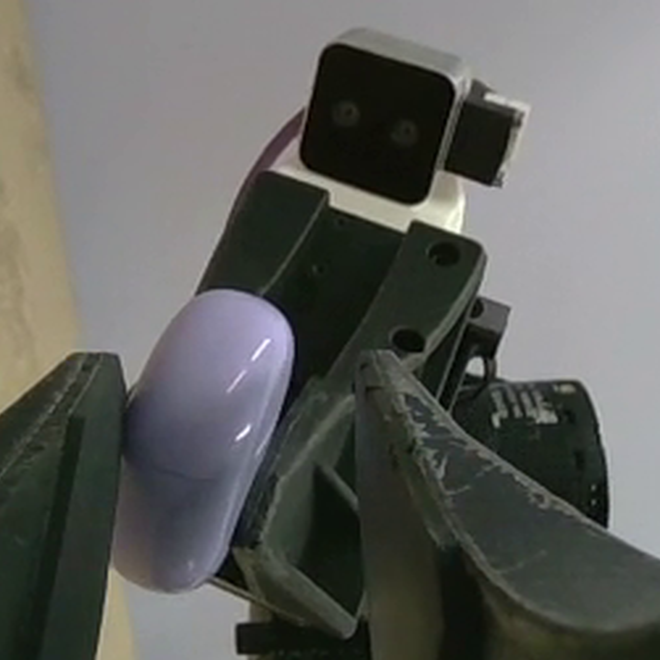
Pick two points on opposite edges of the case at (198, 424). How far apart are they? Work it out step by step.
Real span ≈ 4.7 cm
Opposite edges: (150, 587), (238, 292)
Span in the image = √((238 − 150)² + (587 − 292)²) = 308 px
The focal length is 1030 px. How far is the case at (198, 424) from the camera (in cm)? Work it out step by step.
Distance from the camera = focal length × real span ÷ span in the image = 1030 × 4.7 ÷ 308 = 15.7 cm
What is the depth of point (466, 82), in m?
0.30
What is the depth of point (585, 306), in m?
0.76
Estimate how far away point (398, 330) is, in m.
0.24
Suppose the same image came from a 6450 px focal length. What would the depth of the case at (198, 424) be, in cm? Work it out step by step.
Distance from the camera = focal length × real span ÷ span in the image = 6450 × 4.7 ÷ 308 = 98.4 cm
